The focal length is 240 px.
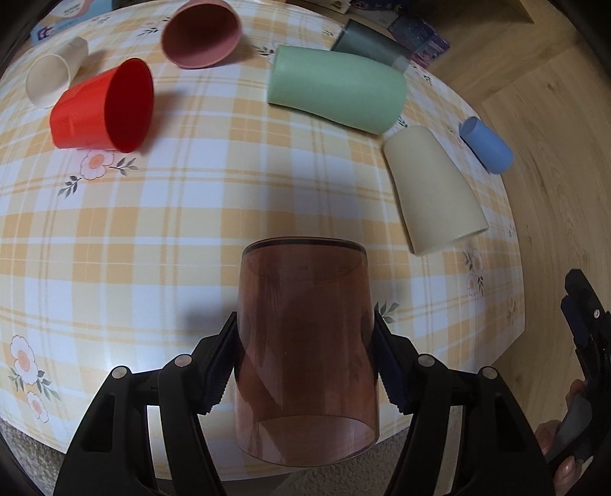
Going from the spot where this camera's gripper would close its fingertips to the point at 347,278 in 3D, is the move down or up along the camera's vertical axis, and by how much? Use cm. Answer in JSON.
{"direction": "up", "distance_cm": 2.4}

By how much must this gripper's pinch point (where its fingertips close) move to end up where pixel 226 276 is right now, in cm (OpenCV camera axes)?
(-4.7, -2.1, 0.5)

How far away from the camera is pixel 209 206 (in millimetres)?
139

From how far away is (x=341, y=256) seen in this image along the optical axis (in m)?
0.099

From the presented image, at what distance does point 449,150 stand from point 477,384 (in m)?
0.340

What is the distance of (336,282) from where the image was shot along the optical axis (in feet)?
0.311

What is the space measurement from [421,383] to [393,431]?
0.504 feet

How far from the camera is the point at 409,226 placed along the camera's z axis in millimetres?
182

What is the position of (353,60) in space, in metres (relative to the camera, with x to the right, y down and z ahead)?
(0.039, -0.152, 0.136)

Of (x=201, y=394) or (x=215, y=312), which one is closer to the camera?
(x=201, y=394)

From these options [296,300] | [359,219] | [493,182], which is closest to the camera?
[296,300]

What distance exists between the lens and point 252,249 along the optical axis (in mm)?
102

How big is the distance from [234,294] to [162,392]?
0.273ft

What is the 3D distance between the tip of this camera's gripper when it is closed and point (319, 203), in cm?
8.2

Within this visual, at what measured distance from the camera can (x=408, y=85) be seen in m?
0.289

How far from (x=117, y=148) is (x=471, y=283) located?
0.364 m

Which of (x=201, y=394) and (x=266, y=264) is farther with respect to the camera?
(x=266, y=264)

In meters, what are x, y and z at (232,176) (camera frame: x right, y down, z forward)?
(-0.049, -0.052, 0.149)

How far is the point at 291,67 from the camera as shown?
13.0 centimetres

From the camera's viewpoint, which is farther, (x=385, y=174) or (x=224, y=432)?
(x=385, y=174)

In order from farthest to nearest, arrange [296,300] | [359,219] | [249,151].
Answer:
1. [359,219]
2. [249,151]
3. [296,300]

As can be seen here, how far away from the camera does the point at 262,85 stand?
0.175 m

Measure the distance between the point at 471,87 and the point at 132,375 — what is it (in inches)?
28.54

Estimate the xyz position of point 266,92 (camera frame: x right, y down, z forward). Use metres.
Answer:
(-0.034, -0.145, 0.174)

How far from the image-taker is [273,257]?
9.7 centimetres

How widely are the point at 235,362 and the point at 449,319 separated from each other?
0.216 metres

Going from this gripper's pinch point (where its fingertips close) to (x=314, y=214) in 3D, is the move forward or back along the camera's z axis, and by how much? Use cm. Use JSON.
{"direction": "forward", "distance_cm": 3.6}
